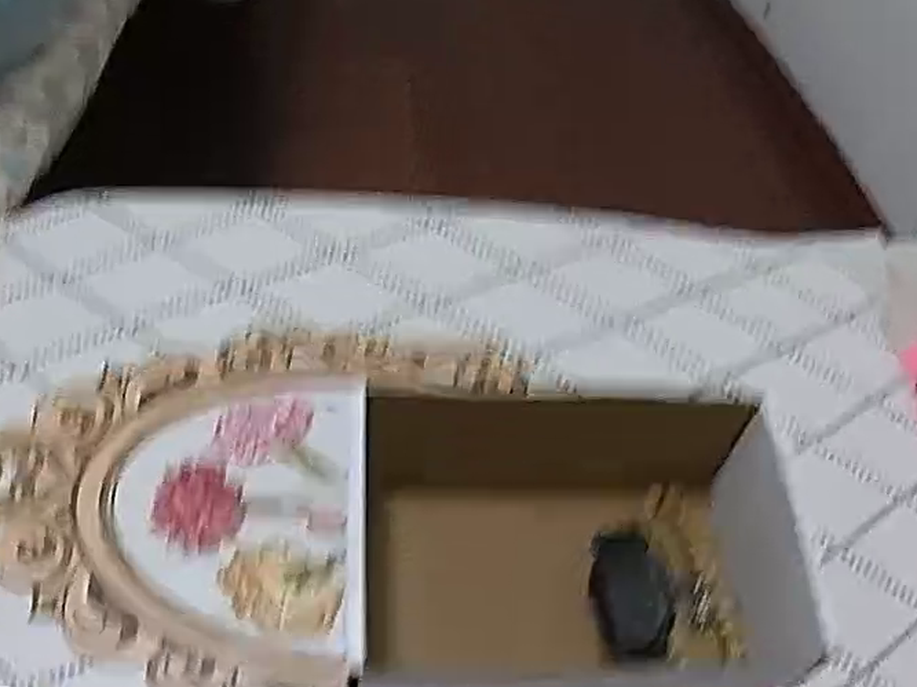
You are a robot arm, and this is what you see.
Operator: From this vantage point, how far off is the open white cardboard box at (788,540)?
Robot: Approx. 31.7 centimeters.
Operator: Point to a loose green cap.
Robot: Not in frame.
